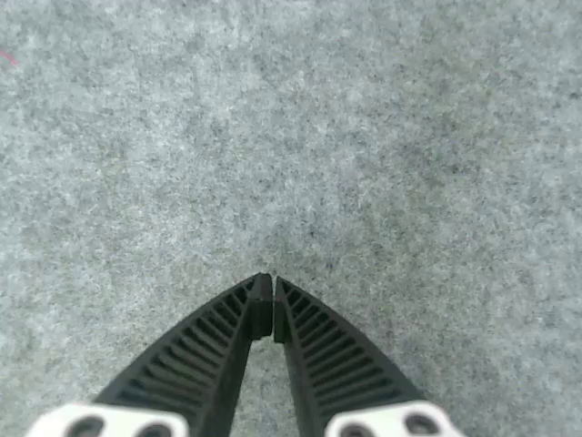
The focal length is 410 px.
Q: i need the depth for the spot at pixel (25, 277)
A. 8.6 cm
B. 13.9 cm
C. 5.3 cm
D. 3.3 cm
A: B.
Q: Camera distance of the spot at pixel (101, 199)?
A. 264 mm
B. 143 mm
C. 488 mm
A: B.
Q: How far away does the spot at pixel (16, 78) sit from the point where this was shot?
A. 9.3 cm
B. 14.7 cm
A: B.
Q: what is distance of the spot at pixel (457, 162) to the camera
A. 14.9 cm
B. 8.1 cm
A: A.
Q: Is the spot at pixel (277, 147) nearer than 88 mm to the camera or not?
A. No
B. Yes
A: A.
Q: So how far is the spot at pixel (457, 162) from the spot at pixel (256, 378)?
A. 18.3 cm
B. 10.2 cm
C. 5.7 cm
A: B.
